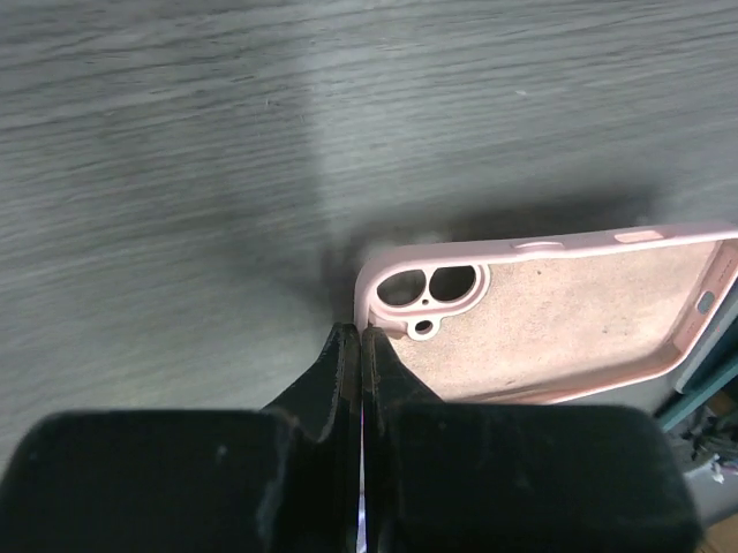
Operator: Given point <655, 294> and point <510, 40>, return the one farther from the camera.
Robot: point <655, 294>
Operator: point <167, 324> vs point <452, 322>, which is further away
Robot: point <452, 322>
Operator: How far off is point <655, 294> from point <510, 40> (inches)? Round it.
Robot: approximately 5 inches
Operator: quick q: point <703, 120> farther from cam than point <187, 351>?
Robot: yes
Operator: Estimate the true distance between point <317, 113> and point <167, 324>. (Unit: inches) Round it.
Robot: approximately 3 inches
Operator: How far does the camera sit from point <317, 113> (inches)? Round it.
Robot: approximately 5 inches
